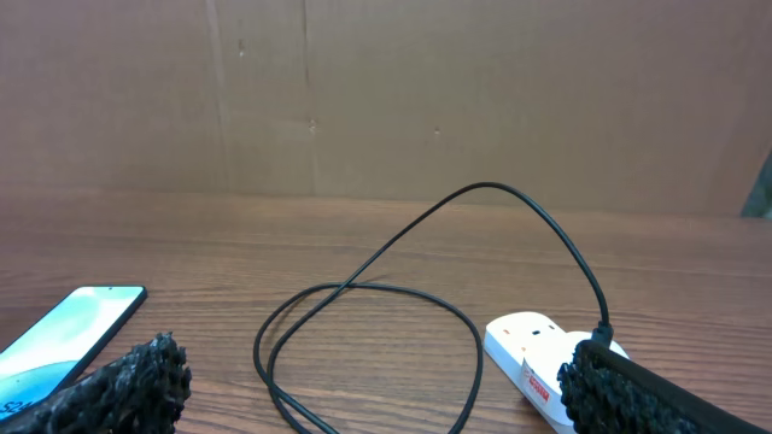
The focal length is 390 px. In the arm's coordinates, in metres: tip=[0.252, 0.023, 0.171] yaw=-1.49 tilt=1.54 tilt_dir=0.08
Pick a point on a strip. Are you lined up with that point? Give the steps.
Strip: pixel (544, 361)
Spot straight below the gripper: below the picture
Error right in the picture ~ 0.114 m
Error up in the picture ~ 0.131 m
Picture right, in the arm's axes = (cos(yaw), sin(yaw)) = (cos(-1.49), sin(-1.49)) = (0.081, -0.997)
Picture up, in the arm's axes = (-sin(yaw), cos(yaw)) = (0.997, 0.081)
Move = error right * picture right + error up * picture up = 0.114 * (0.081, -0.997) + 0.131 * (0.997, 0.081) = (0.140, -0.103) m
Goal = tip + move = (0.252, 0.023) + (0.140, -0.103) = (0.392, -0.080) m
Length of the move = sqrt(0.140**2 + (-0.103)**2) = 0.174 m
Lined up (within 0.02 m)? 0.174 >= 0.02, so no
